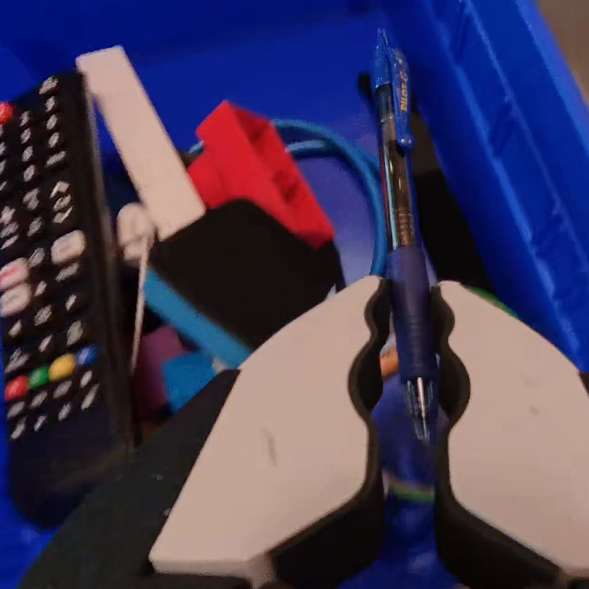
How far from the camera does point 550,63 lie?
150mm

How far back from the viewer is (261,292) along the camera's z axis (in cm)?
18.3

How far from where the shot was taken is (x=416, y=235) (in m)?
0.15

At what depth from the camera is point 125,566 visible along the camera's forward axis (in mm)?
67

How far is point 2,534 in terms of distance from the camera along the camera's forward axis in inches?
6.74

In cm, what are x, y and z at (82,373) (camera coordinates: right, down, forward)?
(-6.2, 2.6, 17.7)

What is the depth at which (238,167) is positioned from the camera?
8.76 inches

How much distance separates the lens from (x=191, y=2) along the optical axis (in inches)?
10.90

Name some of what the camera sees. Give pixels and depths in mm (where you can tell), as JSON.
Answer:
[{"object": "black block", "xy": [240, 267], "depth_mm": 186}, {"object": "blue pen", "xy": [397, 194], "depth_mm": 151}, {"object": "black remote", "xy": [48, 286], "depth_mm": 196}, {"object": "white bar", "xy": [140, 134], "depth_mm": 240}, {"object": "blue cable", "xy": [351, 157]}, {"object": "red block", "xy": [262, 167], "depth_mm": 216}]

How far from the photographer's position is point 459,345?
3.74 inches
